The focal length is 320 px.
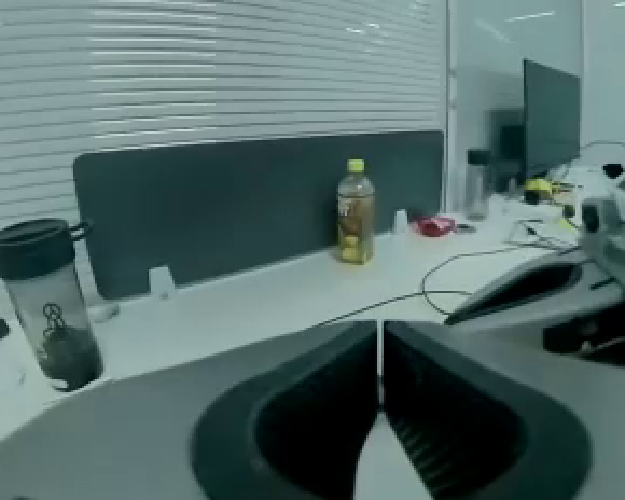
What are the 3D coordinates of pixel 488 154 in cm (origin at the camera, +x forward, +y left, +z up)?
(76.5, -47.3, 24.3)

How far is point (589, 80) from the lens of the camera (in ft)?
3.927

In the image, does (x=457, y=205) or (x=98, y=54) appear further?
(x=457, y=205)

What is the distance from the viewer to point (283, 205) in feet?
2.068

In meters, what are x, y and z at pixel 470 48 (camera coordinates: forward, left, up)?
(0.763, -0.468, 0.590)

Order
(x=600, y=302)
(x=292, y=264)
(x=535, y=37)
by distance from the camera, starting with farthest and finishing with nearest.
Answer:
1. (x=535, y=37)
2. (x=292, y=264)
3. (x=600, y=302)

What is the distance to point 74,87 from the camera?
1.379 feet

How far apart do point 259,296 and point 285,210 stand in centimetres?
17.0

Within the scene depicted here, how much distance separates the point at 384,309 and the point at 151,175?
1.392ft

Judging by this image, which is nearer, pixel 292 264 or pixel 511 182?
pixel 292 264

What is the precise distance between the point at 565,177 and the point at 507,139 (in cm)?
47.6

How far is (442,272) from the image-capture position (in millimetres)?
606

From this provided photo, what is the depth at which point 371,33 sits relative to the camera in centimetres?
61.3

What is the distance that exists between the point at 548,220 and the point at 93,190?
3.311 feet

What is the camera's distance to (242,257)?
62.9 cm

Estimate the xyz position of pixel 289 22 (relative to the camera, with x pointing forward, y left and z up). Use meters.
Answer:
(0.530, 0.060, 0.432)

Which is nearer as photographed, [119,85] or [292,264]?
[119,85]

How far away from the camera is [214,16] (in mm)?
470

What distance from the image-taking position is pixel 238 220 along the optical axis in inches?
23.55

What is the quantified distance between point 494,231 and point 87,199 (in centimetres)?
85.7

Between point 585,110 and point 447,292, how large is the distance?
65.13 inches

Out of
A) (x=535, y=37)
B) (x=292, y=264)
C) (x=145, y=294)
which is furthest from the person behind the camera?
(x=535, y=37)

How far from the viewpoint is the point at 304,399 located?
0.272 feet
